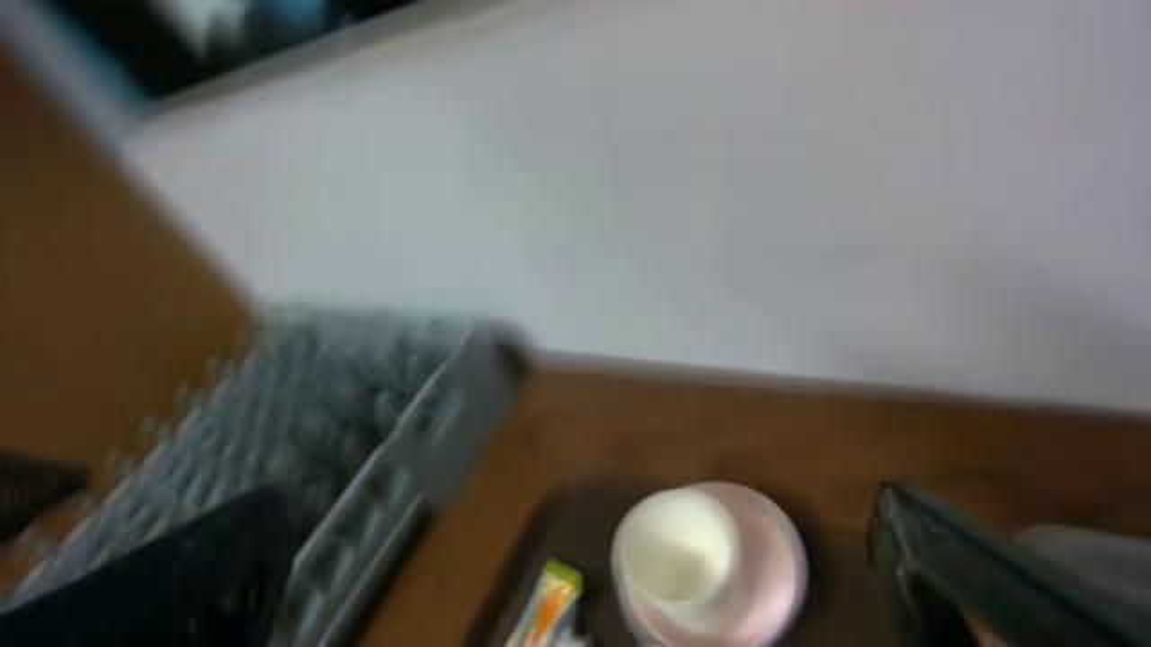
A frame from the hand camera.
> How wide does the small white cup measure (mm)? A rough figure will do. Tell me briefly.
78 mm, roughly.
